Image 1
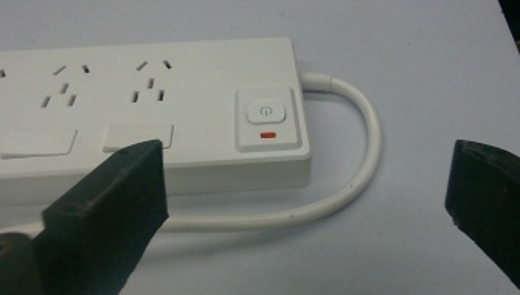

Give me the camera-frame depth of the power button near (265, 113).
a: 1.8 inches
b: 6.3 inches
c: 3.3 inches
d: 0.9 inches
b
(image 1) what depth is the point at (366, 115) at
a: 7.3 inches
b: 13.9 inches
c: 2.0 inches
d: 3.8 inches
a
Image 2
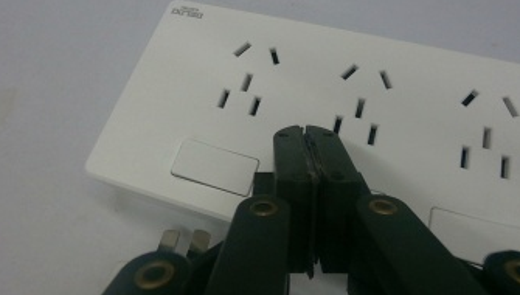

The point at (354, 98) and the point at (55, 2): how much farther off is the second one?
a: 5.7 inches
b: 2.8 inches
b
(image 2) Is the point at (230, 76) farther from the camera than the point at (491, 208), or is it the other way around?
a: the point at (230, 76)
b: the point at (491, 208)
a
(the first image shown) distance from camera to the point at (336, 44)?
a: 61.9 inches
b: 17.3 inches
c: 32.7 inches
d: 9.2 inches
d
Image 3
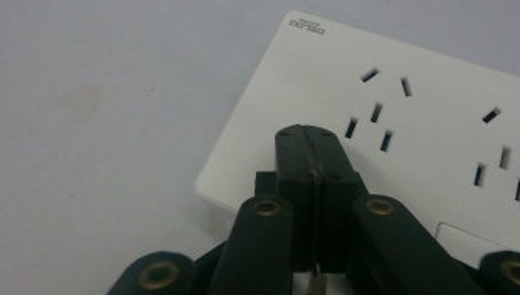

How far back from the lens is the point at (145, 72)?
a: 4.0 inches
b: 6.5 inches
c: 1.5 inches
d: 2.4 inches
b
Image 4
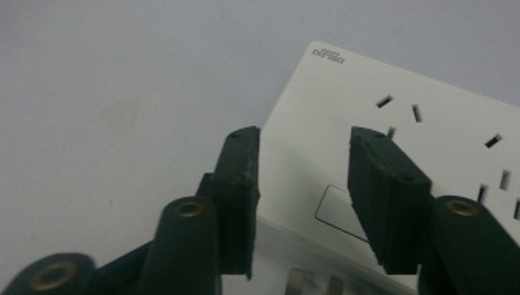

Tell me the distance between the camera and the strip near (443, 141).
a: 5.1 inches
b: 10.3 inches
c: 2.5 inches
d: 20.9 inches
a
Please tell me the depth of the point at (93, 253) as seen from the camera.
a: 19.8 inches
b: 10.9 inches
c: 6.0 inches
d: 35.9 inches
c
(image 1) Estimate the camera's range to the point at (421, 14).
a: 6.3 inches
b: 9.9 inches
b
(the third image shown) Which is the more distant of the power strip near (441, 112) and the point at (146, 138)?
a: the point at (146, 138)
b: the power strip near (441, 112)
a
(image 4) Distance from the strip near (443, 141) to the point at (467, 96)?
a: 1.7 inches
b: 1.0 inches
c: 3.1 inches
b
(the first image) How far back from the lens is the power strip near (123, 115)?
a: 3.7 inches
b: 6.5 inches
b
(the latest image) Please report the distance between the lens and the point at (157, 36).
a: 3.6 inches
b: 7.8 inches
b
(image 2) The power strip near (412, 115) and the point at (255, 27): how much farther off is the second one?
0.9 inches.
